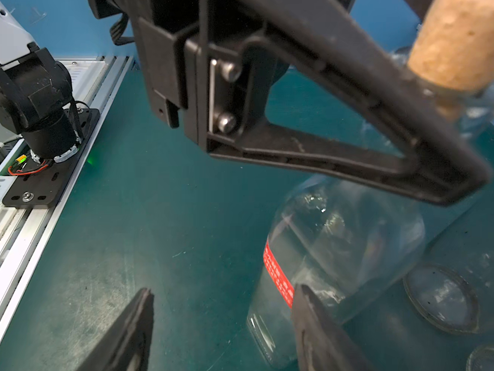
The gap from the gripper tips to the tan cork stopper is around 0.11 metres.
